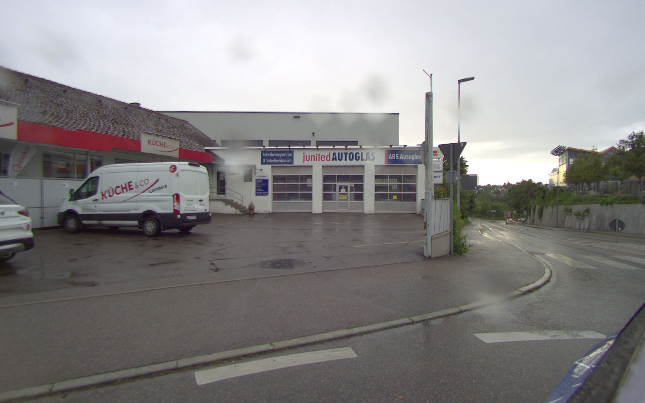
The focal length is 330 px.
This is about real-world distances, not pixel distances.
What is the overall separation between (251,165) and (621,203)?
112 ft

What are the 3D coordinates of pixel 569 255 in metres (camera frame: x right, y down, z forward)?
(8.71, 1.92, 11.54)

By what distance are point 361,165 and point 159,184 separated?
16.4 meters

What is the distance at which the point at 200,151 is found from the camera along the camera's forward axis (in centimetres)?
2260

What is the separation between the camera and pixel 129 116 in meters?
22.5

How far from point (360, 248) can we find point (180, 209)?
598 centimetres

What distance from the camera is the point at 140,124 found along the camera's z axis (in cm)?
2227

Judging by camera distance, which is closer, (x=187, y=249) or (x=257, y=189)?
(x=187, y=249)

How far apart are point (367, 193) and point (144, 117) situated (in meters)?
17.2

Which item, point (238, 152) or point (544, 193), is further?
point (544, 193)

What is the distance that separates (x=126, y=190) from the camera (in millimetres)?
11256

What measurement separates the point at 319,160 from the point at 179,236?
49.9 feet

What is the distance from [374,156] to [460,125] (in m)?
8.04

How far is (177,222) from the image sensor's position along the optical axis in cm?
1084

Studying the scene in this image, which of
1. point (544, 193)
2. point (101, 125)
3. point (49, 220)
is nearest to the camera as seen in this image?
point (49, 220)

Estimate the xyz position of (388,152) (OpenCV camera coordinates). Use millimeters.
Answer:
(5156, -3186, 24427)

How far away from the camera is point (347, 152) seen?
80.9 ft

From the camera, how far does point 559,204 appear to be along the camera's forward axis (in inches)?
2027

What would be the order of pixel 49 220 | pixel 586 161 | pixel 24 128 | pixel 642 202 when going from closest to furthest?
pixel 24 128
pixel 49 220
pixel 642 202
pixel 586 161

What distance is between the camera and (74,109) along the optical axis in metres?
18.0

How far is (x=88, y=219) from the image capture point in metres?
11.6

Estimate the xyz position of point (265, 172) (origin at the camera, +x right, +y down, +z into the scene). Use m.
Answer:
(-3.95, -1.87, 25.24)
